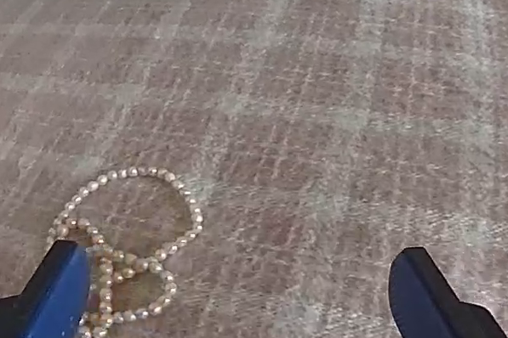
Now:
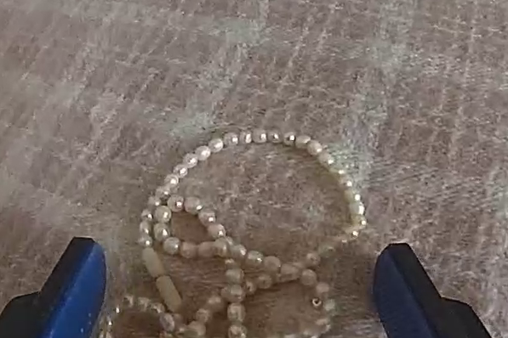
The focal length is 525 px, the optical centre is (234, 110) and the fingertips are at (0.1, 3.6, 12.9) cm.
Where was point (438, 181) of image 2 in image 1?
[262, 196]
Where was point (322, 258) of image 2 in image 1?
[167, 254]
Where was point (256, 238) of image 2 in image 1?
[126, 243]
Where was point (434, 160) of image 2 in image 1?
[260, 181]
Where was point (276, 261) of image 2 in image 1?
[136, 258]
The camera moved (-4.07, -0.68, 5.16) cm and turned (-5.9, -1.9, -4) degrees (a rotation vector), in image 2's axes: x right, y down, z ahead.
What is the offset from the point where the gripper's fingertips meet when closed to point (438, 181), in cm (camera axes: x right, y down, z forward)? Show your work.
Match in image 1: (262, 196)
Lens distortion: too large to triangulate
Depth by eye ≈ 13.2 cm
Right of the camera ≈ 5.5 cm
Down from the camera ≈ 1.9 cm
Offset = (right, down, depth) - fingertips = (5.5, 1.9, 13.2) - (0.1, 3.6, 12.9) = (5.4, -1.7, 0.3) cm
If I closed now, would that point be between the fingertips? no
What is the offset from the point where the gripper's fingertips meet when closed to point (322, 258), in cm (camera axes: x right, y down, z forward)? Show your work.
Match in image 1: (167, 254)
Lens distortion: small
Corrected for the turn = (167, 254) rotated by (5.9, 1.9, 4) degrees = (178, 193)
Disparity in x = 178 - 322 = -144 px
Pixels from centre = 178 - 234 = -56 px
Depth = (focal length * move right - pixels from centre * move ahead) / disparity = (525 * (-4.07) - (-56) * 5.16) / (-144) = (-2136.75 - (-288.96)) / (-144) = -1847.79 / (-144) = 12.8 cm
Right of the camera ≈ 2.2 cm
Down from the camera ≈ 3.8 cm
Offset = (right, down, depth) - fingertips = (2.2, 3.8, 12.8) - (0.1, 3.6, 12.9) = (2.1, 0.2, -0.1) cm
If I closed now, would that point be between the fingertips? maybe
